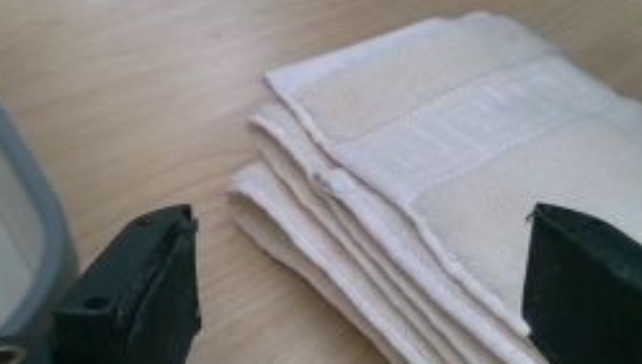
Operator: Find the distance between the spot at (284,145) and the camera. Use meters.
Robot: 0.227 meters.
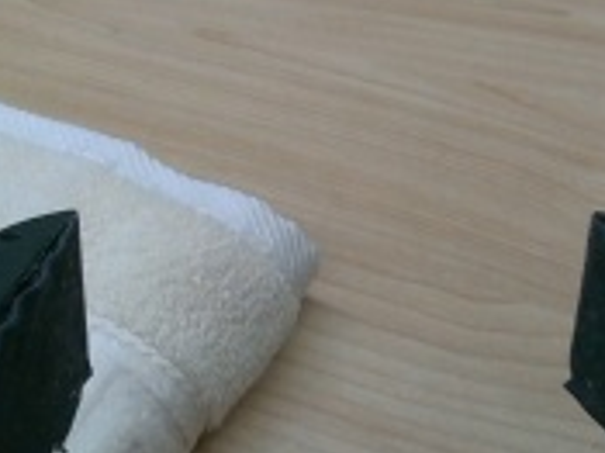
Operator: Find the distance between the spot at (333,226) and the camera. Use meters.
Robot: 0.234 meters.
